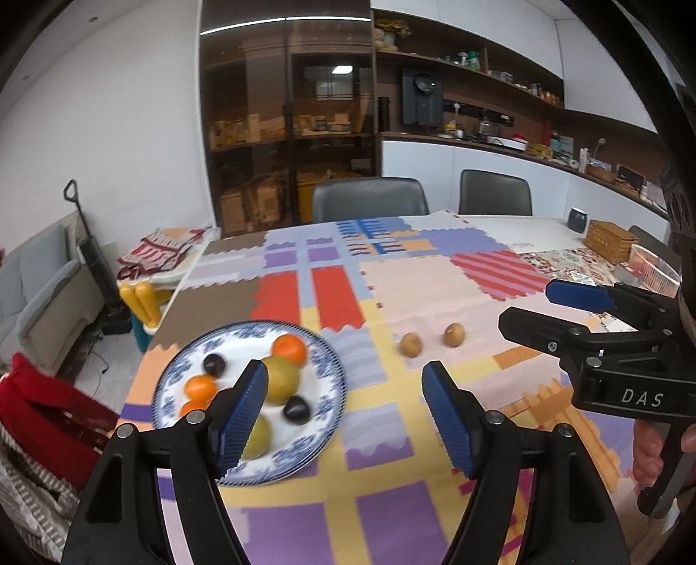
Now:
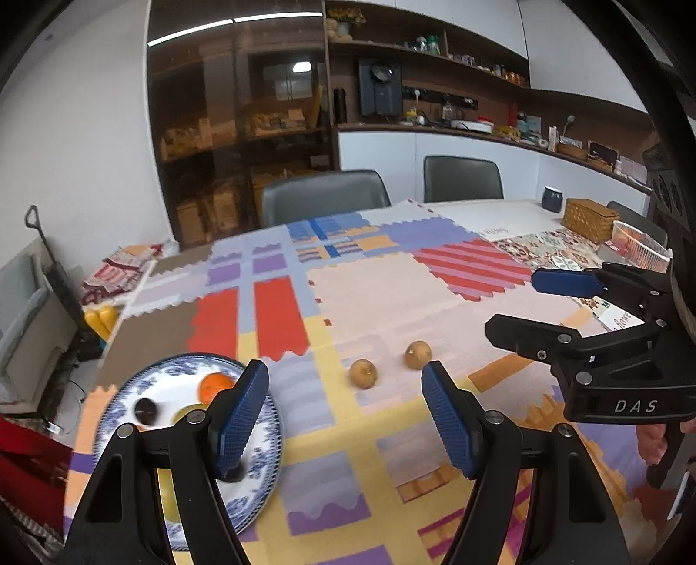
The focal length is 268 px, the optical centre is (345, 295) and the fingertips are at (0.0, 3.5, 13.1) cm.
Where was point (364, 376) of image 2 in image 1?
[412, 345]
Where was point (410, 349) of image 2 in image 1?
[448, 329]
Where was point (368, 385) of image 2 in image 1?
[415, 354]
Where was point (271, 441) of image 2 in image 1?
[337, 390]
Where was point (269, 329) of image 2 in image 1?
[328, 306]
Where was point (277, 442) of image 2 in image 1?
[342, 391]
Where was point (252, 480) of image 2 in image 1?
[318, 421]
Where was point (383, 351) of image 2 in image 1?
[426, 330]
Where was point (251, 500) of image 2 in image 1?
[318, 437]
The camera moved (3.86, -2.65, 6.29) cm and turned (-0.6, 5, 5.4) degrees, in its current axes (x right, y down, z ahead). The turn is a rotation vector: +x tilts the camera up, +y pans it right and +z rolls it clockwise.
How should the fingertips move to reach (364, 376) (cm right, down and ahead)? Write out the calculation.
Same point in image 1: (412, 345)
Lens distortion: small
Without the rotation = (412, 345) rotated by (0.6, -5, -5.4) degrees = (392, 336)
Shift in y = 336 − 376 = -40 px
Pixels from centre = 336 − 295 = 41 px
Depth = (focal length × move down − pixels from centre × move ahead) / shift = (268 × (-2.65) − 41 × 6.29) / (-40) = (-710.2 − 257.89) / (-40) = -968.09 / (-40) = 24.2 cm
Right of the camera ≈ 1.8 cm
Down from the camera ≈ 7.5 cm
From the fingertips = (right, down, depth) − fingertips = (1.8, 7.5, 24.2) − (0.0, 3.5, 13.1) = (1.8, 4.0, 11.1) cm
Would the fingertips close on that exact spot? no
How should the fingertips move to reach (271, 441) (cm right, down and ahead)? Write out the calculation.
Same point in image 1: (337, 390)
Lens distortion: too large to triangulate
Depth by eye ≈ 18.8 cm
Right of the camera ≈ -5.9 cm
Down from the camera ≈ 11.8 cm
From the fingertips = (right, down, depth) − fingertips = (-5.9, 11.8, 18.8) − (0.0, 3.5, 13.1) = (-5.9, 8.3, 5.7) cm
Would the fingertips close on that exact spot? no
